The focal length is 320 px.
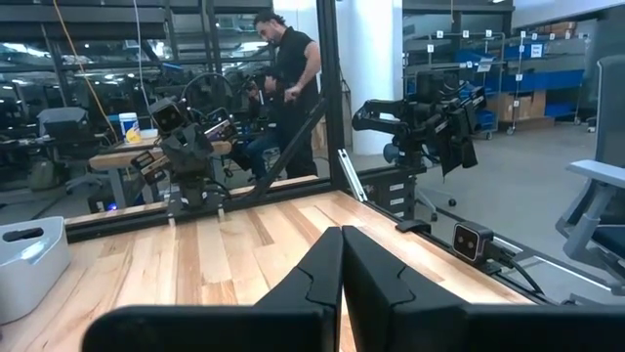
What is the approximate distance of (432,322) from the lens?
4.3 centimetres

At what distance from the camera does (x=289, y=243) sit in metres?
0.565

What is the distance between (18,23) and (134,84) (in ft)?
4.534

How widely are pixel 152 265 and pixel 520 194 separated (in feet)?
9.701

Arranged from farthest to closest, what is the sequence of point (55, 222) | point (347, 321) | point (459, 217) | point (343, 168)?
1. point (459, 217)
2. point (343, 168)
3. point (55, 222)
4. point (347, 321)

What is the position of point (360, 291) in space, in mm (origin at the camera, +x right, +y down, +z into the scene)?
(12, 28, 79)

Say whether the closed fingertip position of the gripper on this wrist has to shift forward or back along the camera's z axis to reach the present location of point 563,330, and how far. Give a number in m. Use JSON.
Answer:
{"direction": "back", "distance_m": 0.074}

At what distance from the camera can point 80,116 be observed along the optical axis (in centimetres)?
337.8

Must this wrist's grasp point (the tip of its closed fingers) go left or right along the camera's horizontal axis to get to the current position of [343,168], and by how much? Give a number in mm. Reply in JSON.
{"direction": "right", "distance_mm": 61}

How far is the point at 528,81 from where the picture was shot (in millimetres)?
4573

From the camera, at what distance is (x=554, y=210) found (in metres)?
2.313

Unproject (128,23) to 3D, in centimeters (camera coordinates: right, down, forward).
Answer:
(-228.7, -190.3, 384.0)

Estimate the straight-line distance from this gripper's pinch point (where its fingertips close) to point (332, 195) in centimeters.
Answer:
69.9

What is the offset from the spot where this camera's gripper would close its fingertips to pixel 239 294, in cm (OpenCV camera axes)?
(-11.2, 13.8, 31.9)

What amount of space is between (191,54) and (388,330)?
4793mm

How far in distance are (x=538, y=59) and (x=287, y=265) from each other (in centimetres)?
552.2

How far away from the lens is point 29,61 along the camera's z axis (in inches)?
139.08

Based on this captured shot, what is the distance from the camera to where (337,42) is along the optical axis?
2.463 feet

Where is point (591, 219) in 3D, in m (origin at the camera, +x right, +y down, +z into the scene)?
(0.963, 0.140, 1.088)

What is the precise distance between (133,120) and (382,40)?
119.46 inches

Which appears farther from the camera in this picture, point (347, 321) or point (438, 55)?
point (438, 55)

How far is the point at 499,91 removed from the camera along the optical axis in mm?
4678

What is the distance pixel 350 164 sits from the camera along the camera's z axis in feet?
2.590

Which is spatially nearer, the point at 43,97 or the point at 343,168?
the point at 343,168

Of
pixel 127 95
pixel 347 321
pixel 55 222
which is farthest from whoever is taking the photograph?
pixel 127 95

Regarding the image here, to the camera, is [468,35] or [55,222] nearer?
[55,222]

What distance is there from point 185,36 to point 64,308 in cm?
451.1
